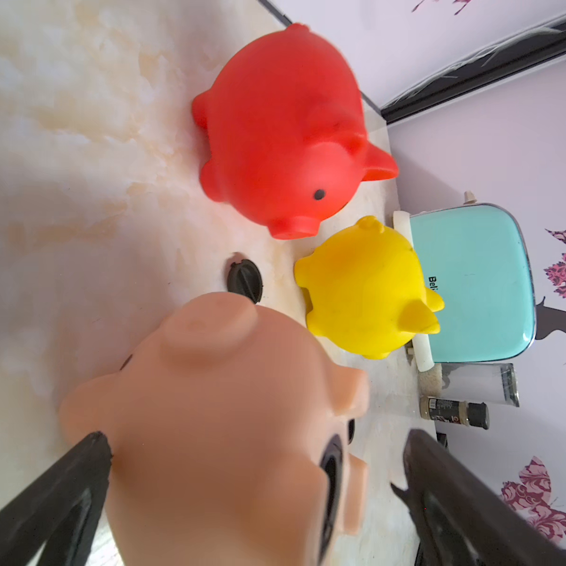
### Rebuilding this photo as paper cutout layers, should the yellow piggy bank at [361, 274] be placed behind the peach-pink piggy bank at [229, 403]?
yes

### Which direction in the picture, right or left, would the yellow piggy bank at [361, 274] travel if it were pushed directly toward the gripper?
left

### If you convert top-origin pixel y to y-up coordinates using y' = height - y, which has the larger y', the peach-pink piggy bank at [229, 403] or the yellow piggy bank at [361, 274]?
the yellow piggy bank

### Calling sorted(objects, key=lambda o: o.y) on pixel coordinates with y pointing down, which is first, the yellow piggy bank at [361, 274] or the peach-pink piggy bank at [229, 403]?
the yellow piggy bank

